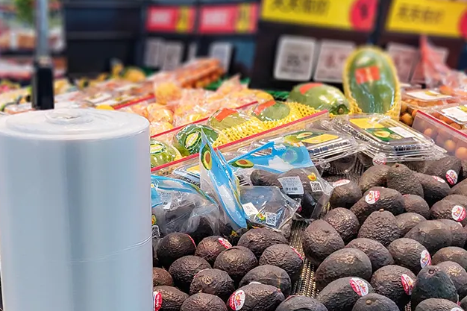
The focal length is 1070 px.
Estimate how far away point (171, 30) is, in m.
4.806
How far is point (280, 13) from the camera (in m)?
3.640
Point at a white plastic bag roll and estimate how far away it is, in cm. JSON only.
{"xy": [76, 273], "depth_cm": 109.0}
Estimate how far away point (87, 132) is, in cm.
107.0
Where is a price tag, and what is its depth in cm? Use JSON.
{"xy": [295, 58], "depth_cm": 373.8}
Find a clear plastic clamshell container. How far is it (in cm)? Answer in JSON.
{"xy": [387, 139], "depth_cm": 175.2}
